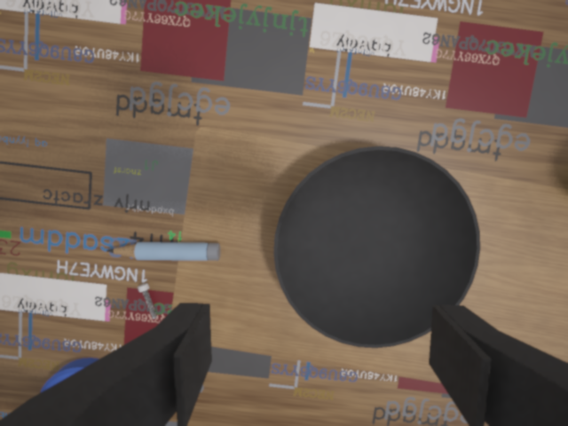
required end effector move to reach point x=380, y=54 (cm; use signs: + is right and up and forward): +6.9, +14.9, +22.5
depth reading for the marker (cm): 32.7
delta to point x=287, y=112 (gripper frame) (cm; positive means right and up and forward): -1.4, +9.9, +22.1
fingertip-to-bolt lateral offset (cm; positive means right): -14.7
forward distance from fingertips along the approach axis to point x=541, y=106 (cm): 22.6
